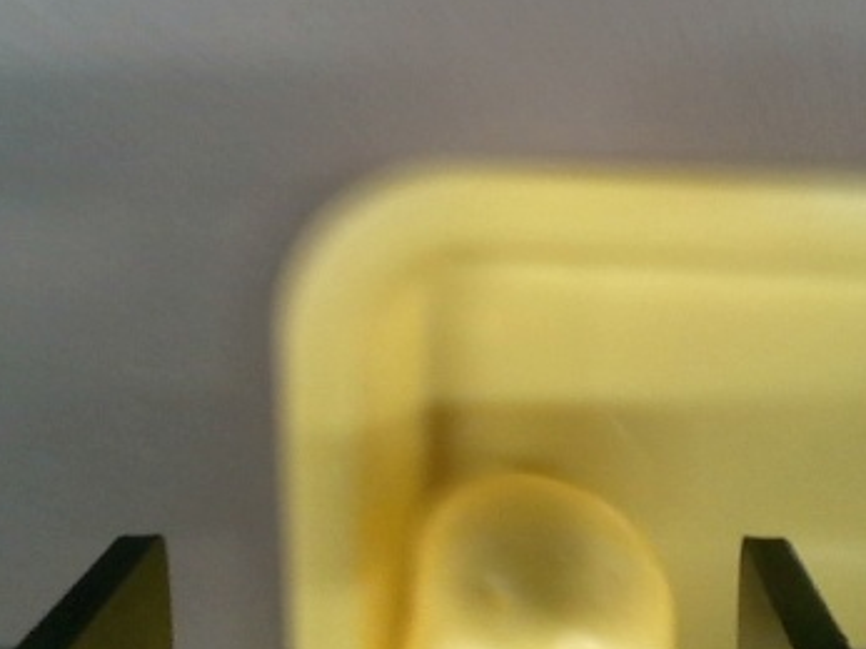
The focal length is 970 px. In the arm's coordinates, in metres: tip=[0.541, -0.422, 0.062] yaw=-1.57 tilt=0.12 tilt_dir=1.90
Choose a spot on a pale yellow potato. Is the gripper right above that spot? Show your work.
Pale yellow potato: at (527, 647)
Going straight down, the gripper lands at: (505, 458)
Error right in the picture: about 0.009 m
Error up in the picture: about -0.027 m
Picture right, in the arm's axes = (cos(yaw), sin(yaw)) = (cos(-1.57), sin(-1.57)) = (0.001, -1.000)
Picture up, in the arm's axes = (-sin(yaw), cos(yaw)) = (1.000, 0.001)
Move = error right * picture right + error up * picture up = 0.009 * (0.001, -1.000) + (-0.027) * (1.000, 0.001) = (-0.027, -0.009) m
Target = tip + move = (0.541, -0.422) + (-0.027, -0.009) = (0.514, -0.431) m
Distance to move = sqrt((-0.027)^2 + (-0.009)^2) = 0.028 m
Lined up (within 0.02 m)? 0.028 >= 0.02, so no
